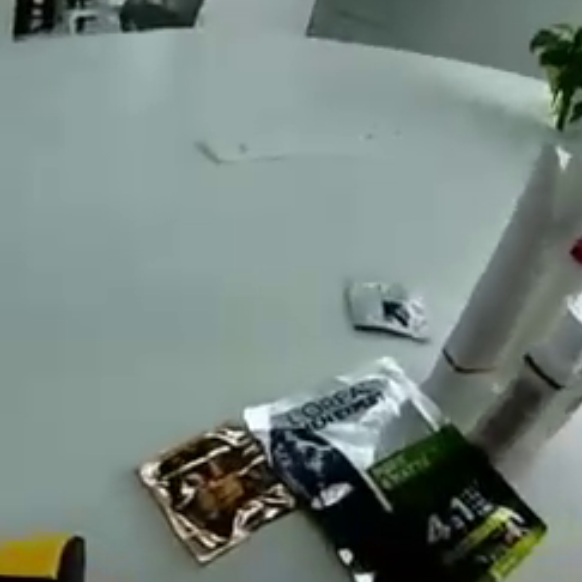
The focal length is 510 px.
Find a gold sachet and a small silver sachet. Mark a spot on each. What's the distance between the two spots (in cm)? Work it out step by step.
Gold sachet: pixel (211, 487), depth ≈ 24.1 cm
Small silver sachet: pixel (386, 305), depth ≈ 38.5 cm
Offset across the image ≈ 13.7 cm
Depth offset = 38.5 - 24.1 = 14.4 cm
Total distance = sqrt(offset across the image^2 + depth offset^2) = sqrt(13.7^2 + 14.4^2) = 19.9 cm
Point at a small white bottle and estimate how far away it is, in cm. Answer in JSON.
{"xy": [537, 396], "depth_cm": 25.3}
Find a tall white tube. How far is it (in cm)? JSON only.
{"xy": [516, 264], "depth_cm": 25.7}
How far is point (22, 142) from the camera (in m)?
0.443
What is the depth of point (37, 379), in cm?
25.6
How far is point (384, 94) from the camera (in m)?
0.850
